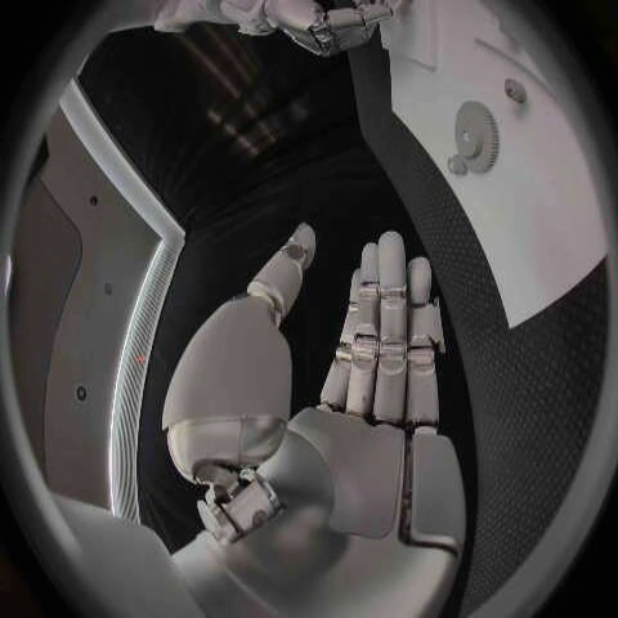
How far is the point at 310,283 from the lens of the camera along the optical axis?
0.715 m

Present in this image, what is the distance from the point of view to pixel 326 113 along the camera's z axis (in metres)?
0.809

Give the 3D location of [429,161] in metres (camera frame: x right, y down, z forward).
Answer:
(0.193, -0.196, 0.212)

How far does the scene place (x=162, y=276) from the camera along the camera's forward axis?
1354 millimetres

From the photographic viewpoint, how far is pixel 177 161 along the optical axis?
957mm

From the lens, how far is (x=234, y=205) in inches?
48.62

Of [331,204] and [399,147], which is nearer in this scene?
[399,147]

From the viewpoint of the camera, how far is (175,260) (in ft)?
4.834

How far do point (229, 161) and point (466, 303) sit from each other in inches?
58.78

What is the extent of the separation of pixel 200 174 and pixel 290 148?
30.22 inches

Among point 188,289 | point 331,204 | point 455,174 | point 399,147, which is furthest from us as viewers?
point 188,289

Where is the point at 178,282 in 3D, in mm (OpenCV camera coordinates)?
(-1216, -201, 1322)

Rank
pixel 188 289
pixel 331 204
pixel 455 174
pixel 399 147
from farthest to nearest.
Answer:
pixel 188 289 > pixel 331 204 > pixel 399 147 > pixel 455 174

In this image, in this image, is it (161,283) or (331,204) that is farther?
(161,283)

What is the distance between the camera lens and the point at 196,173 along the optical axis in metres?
1.086

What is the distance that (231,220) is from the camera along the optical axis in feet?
3.902

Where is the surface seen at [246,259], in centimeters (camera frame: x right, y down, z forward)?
(-38.6, -24.0, 98.0)

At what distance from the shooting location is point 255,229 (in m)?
1.025

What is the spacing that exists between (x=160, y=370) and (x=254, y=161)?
1.530m

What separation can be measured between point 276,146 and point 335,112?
437 millimetres

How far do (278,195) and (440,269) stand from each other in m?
1.028

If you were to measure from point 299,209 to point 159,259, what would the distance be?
1493mm

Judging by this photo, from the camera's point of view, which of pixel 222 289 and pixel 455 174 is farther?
pixel 222 289
